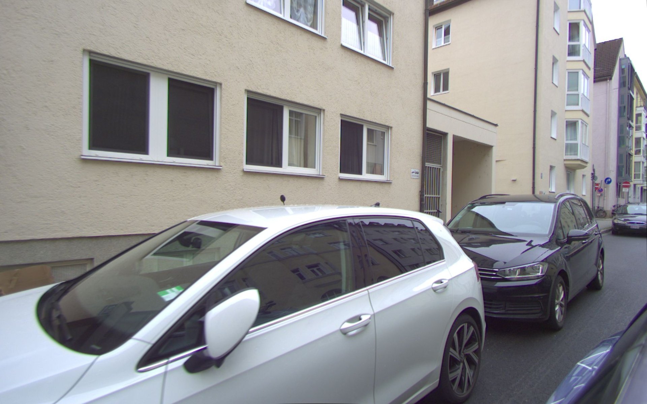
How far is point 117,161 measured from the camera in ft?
14.7

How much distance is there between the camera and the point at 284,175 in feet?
20.5

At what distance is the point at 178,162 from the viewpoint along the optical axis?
5.11 m

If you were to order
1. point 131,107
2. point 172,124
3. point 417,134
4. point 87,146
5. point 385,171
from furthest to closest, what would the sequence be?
1. point 417,134
2. point 385,171
3. point 172,124
4. point 131,107
5. point 87,146

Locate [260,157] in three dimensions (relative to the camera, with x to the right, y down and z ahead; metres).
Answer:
(-1.08, -0.73, 6.19)

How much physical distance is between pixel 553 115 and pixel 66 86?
20268 millimetres

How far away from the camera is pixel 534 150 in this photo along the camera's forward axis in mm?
16468

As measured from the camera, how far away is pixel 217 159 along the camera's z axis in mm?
5463

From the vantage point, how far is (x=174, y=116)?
5.05 metres

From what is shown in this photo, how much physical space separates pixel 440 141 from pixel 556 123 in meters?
12.1

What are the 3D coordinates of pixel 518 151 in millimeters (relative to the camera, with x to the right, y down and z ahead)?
(10081, -2292, 16958)

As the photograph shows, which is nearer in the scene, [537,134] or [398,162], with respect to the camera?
[398,162]

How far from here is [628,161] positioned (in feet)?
100

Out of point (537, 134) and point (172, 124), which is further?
point (537, 134)

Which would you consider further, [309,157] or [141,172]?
[309,157]

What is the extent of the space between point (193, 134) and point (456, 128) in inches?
327

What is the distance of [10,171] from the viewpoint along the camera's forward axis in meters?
3.79

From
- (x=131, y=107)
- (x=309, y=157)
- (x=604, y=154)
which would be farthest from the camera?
(x=604, y=154)

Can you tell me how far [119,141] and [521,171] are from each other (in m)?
17.8

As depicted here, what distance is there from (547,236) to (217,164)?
4811 mm

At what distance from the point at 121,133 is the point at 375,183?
5.29 metres

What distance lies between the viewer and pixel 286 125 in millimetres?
6358

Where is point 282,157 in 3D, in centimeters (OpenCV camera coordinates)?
(-70, -75, 635)
